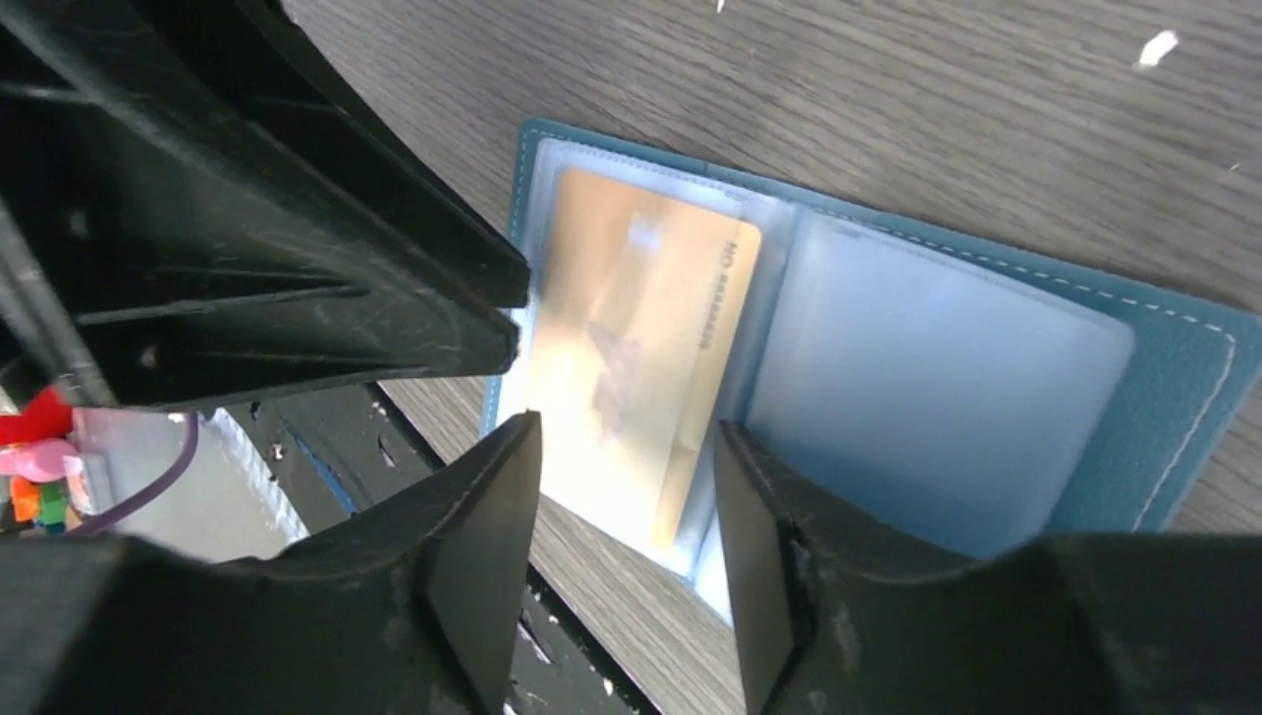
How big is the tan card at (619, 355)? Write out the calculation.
Physical span ≈ 8.8 cm
Edge pixels: (575, 511), (664, 197)
Span in pixels = √((664 - 575)² + (511 - 197)²) = 326 px
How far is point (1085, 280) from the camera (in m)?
0.106
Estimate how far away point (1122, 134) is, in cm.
10.1
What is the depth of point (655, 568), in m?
0.180
